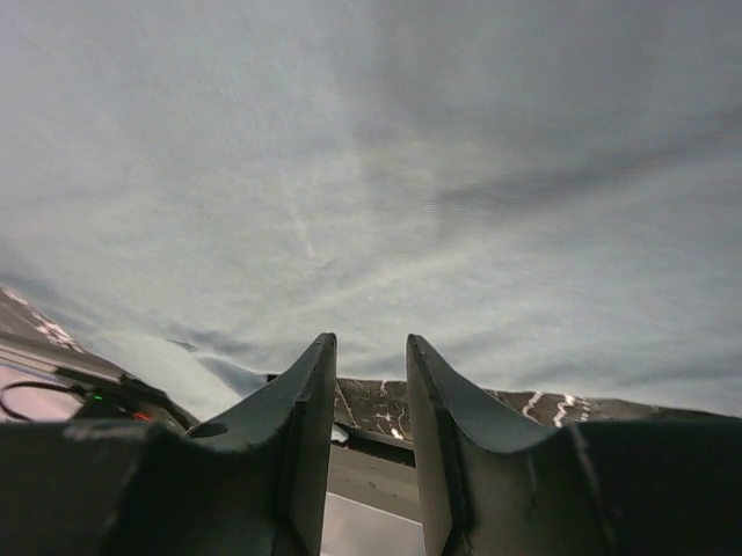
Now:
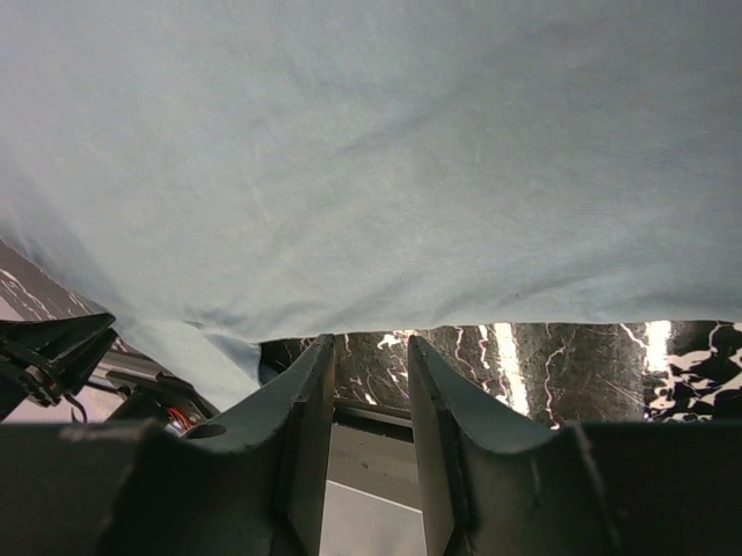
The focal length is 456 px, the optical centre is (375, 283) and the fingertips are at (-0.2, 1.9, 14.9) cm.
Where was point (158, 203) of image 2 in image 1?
[148, 214]
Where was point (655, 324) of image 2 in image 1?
out of view
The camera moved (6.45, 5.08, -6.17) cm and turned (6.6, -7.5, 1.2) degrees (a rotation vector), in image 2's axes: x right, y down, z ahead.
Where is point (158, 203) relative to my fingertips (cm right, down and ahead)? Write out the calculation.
Same point in image 1: (148, 214)
Lens distortion: small
Corrected for the turn = (148, 214) rotated by (-6.6, 7.5, -1.2) degrees = (219, 273)
Parallax in y = 273 - 203 = 70 px
Pixels from centre = 273 - 283 = -10 px
Depth = (focal length × move down - pixels from centre × move ahead) / parallax = (456 × 5.08 - (-10) × (-6.17)) / 70 = (2316.48 - 61.7) / 70 = 2254.78 / 70 = 32.2 cm
Right of the camera ≈ -15.6 cm
Down from the camera ≈ -5.7 cm
Offset = (right, down, depth) - fingertips = (-15.6, -5.7, 32.2) - (-0.2, 1.9, 14.9) = (-15.4, -7.6, 17.3) cm
If I closed now, would that point be between the fingertips? no
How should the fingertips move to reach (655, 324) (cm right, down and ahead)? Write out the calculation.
Same point in image 1: out of view, so can't triangulate
Estimated depth ≈ 20.6 cm
Right of the camera ≈ 12.8 cm
Down from the camera ≈ 1.9 cm
Offset = (right, down, depth) - fingertips = (12.8, 1.9, 20.6) - (-0.2, 1.9, 14.9) = (13.0, 0.0, 5.7) cm
If I closed now, would that point be between the fingertips? no
